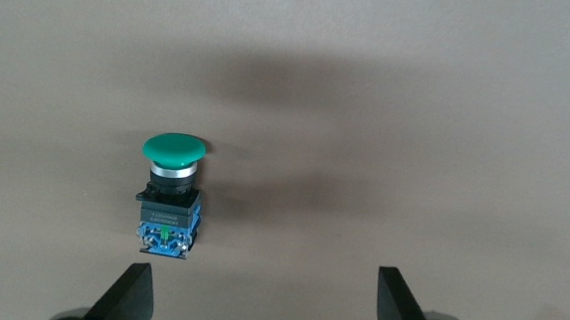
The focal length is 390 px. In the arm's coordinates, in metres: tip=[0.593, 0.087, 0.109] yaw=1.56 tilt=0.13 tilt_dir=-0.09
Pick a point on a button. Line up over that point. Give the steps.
Button: pixel (171, 195)
Where the gripper would land: (278, 181)
Error right in the picture ~ -0.067 m
Error up in the picture ~ 0.001 m
Picture right, in the arm's axes = (cos(yaw), sin(yaw)) = (cos(1.56), sin(1.56)) = (0.011, 1.000)
Picture up, in the arm's axes = (-sin(yaw), cos(yaw)) = (-1.000, 0.011)
Move = error right * picture right + error up * picture up = -0.067 * (0.011, 1.000) + 0.001 * (-1.000, 0.011) = (-0.002, -0.067) m
New position = tip + move = (0.593, 0.087) + (-0.002, -0.067) = (0.591, 0.020) m
Length of the move = sqrt((-0.002)**2 + (-0.067)**2) = 0.067 m
Lined up already (within 0.02 m)? 0.067 >= 0.02, so no
